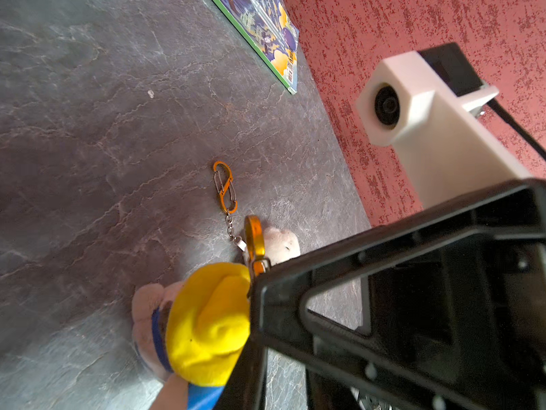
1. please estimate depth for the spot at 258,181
Depth: 30.1 cm.
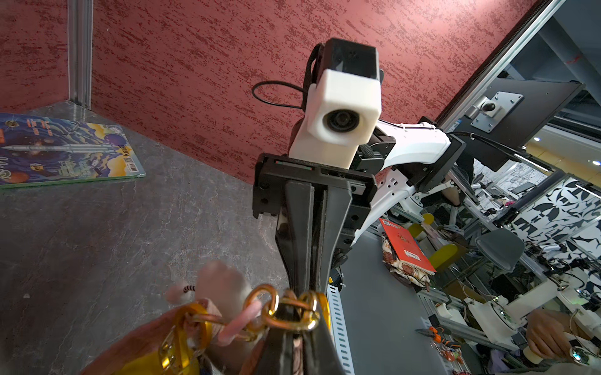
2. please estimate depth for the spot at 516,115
Depth: 57.3 cm.
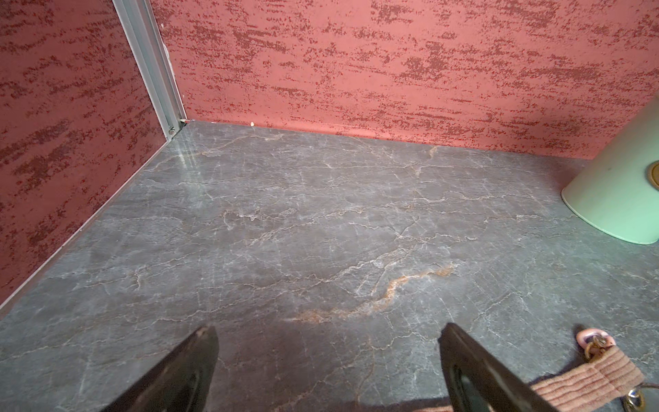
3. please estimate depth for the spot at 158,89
Depth: 37.8 cm.
